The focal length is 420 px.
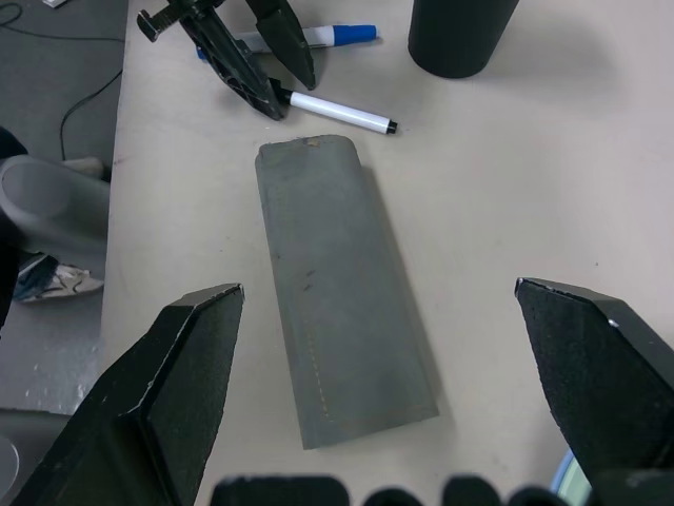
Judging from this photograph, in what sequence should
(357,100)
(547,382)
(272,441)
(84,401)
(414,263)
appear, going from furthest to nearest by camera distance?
(357,100)
(414,263)
(272,441)
(547,382)
(84,401)

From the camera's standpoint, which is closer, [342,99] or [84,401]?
[84,401]

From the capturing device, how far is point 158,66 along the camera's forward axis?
0.29 metres

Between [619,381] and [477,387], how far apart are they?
0.14m

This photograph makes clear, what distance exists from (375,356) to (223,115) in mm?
186

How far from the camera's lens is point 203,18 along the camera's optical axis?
23.2cm

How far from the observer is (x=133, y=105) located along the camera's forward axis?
27.8 cm

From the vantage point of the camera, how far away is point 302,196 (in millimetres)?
226

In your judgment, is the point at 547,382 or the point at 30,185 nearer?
the point at 547,382

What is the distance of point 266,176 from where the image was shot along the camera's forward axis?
0.23 m

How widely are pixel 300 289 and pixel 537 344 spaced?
13.0 cm

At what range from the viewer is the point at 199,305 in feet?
0.26

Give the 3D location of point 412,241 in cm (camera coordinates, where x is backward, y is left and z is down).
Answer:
(-23.2, -4.6, -0.7)

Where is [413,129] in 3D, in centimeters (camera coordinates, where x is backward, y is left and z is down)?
(-26.9, -5.4, -8.1)

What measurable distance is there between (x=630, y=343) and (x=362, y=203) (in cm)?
16.6

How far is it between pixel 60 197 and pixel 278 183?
268 millimetres

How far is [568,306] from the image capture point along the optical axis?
0.264ft

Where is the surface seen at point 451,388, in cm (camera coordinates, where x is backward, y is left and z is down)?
(-19.9, -5.8, 6.4)

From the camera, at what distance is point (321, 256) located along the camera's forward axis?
0.694 feet

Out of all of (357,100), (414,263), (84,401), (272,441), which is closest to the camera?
(84,401)

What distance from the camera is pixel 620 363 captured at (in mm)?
67

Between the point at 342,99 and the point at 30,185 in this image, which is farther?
the point at 30,185

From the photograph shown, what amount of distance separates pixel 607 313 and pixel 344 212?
6.25 inches
